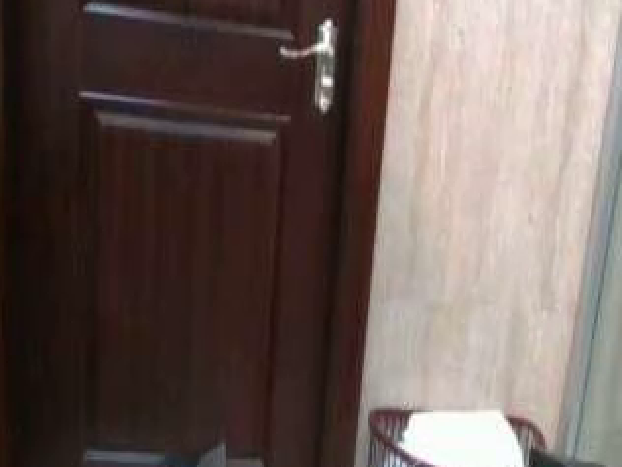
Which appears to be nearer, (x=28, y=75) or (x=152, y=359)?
(x=28, y=75)

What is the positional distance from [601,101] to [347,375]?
72.1 cm

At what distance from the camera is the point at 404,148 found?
1.354 metres

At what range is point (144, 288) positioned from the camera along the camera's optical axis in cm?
145.5

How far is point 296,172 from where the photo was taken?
4.728 feet

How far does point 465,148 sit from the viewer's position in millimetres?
1366

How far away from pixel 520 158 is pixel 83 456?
1119 millimetres

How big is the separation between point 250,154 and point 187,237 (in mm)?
198

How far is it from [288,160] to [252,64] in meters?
0.174

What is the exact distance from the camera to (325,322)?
4.890 ft

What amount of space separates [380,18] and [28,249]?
839 millimetres

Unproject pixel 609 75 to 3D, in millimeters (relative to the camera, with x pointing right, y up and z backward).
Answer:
(658, 260, -1371)

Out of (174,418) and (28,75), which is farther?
(174,418)

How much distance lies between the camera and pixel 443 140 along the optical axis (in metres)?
1.358

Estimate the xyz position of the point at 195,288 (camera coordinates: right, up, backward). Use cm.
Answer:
(-25.7, -9.5, -146.5)

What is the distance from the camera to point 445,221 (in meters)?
1.386

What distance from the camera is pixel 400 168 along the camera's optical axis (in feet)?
4.457

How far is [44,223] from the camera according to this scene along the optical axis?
141.1 centimetres

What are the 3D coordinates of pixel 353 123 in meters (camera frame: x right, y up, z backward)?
(0.091, 0.171, -1.327)

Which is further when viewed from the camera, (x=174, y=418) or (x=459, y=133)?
(x=174, y=418)

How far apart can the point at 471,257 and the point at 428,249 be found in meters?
0.102
